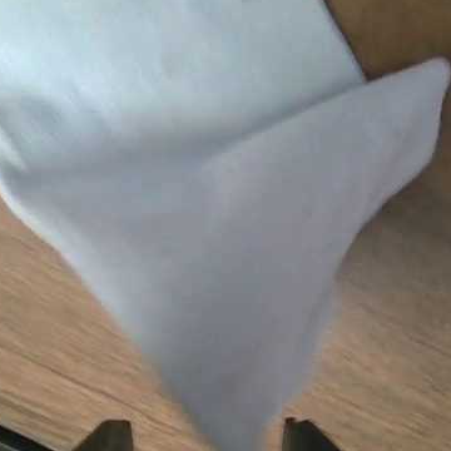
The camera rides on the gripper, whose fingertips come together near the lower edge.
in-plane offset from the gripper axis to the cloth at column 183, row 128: left by 0.01 m, up by 0.06 m
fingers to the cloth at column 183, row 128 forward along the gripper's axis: 0.04 m
